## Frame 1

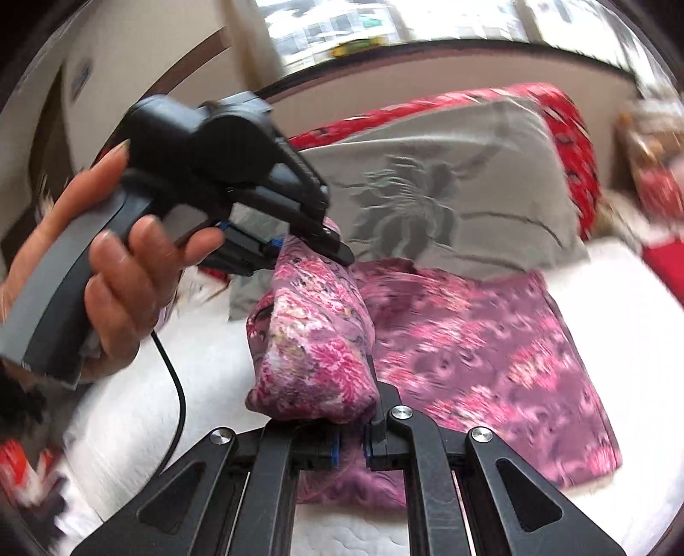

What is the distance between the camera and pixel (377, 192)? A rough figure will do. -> approx. 0.36 m
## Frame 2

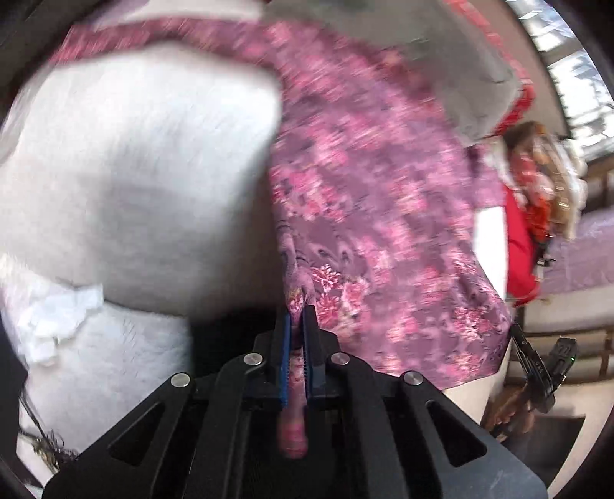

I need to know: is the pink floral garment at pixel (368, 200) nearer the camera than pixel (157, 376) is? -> nope
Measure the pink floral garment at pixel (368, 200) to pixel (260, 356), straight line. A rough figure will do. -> approx. 0.20 m
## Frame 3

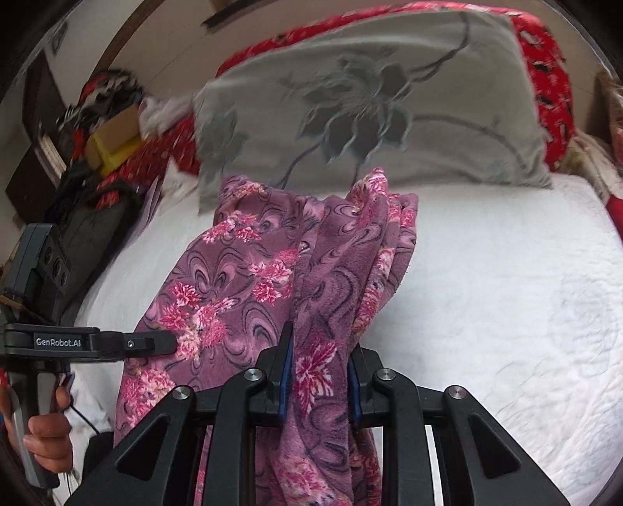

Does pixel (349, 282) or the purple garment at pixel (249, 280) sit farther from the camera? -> the purple garment at pixel (249, 280)
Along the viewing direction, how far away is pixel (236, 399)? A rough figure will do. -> approx. 0.06 m
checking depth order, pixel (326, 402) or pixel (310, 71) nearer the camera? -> pixel (326, 402)
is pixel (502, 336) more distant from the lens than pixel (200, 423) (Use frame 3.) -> yep
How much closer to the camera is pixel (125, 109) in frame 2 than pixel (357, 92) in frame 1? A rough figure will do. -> 0.38 m
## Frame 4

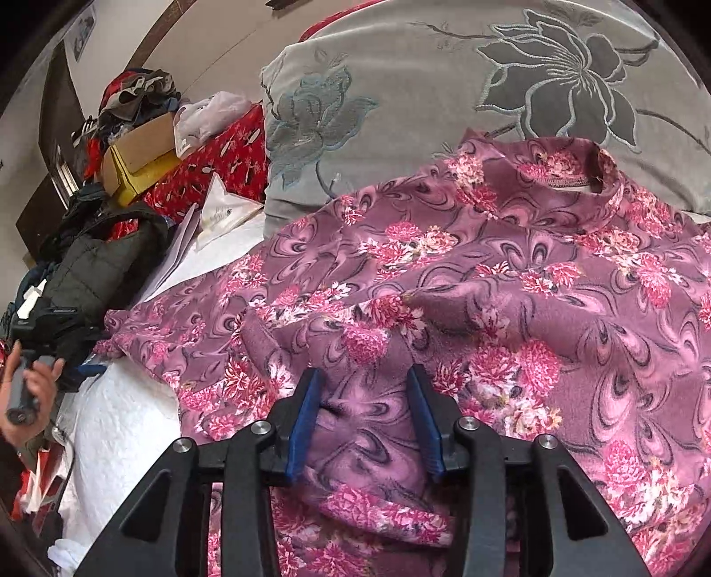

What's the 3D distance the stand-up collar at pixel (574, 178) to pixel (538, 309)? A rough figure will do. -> approx. 0.13 m
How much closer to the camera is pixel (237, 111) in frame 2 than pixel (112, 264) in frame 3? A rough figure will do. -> 0.34 m
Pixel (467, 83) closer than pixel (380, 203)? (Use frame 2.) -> nope
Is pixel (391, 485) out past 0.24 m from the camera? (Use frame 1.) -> nope
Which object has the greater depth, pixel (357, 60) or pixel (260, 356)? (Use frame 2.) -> pixel (357, 60)
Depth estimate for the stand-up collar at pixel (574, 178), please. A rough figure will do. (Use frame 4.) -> approx. 0.14 m
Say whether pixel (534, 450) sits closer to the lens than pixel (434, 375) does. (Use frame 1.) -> yep
